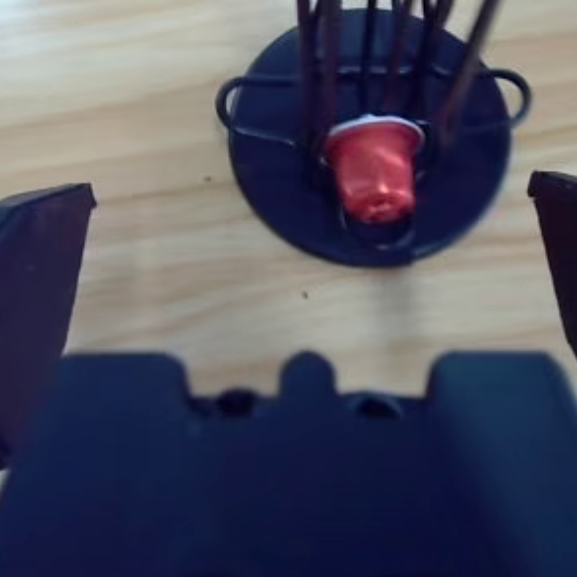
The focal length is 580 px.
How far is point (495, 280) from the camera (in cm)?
21.5
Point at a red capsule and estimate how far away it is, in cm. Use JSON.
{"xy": [369, 166], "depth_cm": 18.6}
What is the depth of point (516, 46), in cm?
24.7
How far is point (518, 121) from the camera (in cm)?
22.6
